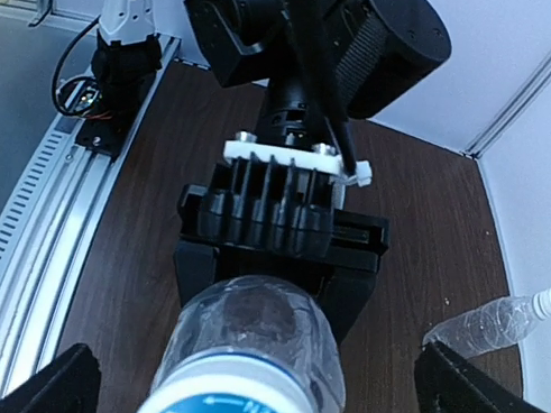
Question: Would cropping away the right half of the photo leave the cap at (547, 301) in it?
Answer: No

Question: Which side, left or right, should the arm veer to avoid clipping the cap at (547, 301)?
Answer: Left

